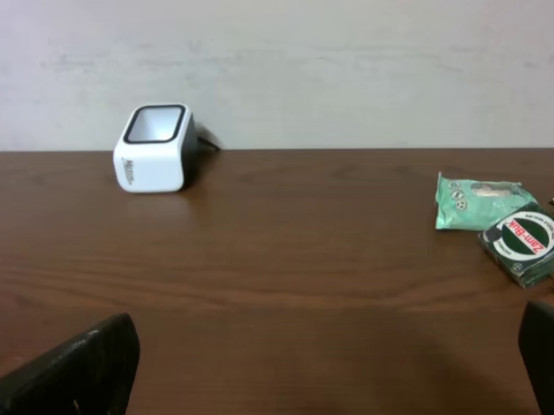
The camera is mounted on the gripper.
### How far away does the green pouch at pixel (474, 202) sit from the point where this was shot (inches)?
16 in

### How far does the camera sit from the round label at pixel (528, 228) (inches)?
14 in

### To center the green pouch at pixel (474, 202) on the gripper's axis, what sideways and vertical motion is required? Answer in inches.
Right: 7 in; down: 4 in

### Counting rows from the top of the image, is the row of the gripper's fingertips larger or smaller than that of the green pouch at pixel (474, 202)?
Larger

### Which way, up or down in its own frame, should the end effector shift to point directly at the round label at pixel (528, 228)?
Down

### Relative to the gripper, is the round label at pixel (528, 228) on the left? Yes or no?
No

